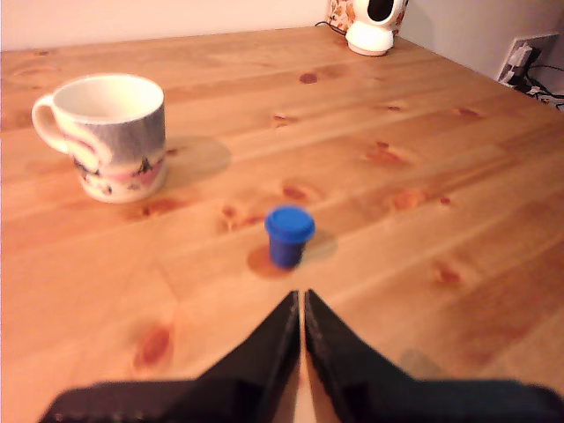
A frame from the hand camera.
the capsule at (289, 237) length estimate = 4.9 cm
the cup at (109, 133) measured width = 11.1 cm
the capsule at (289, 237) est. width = 3.0 cm
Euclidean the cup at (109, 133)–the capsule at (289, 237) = 15.2 cm
